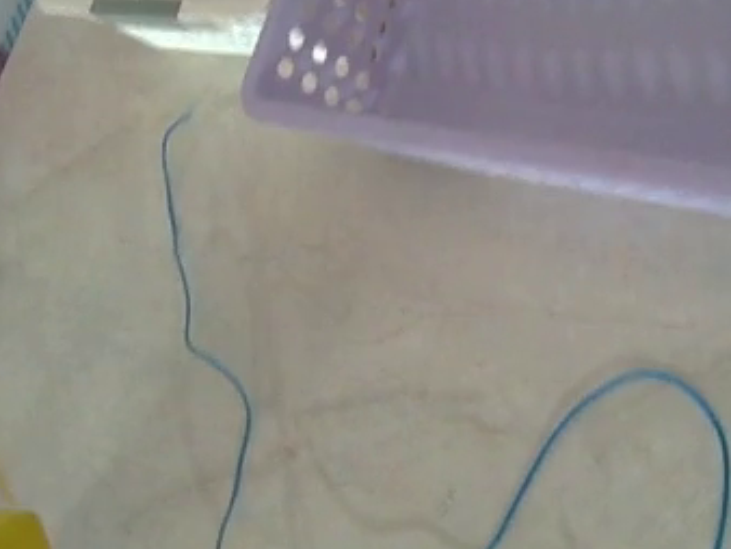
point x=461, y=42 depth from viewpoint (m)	0.411
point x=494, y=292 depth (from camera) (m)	0.369
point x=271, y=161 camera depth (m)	0.478
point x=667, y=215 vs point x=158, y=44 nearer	point x=667, y=215
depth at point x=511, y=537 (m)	0.338
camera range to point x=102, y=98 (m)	0.598
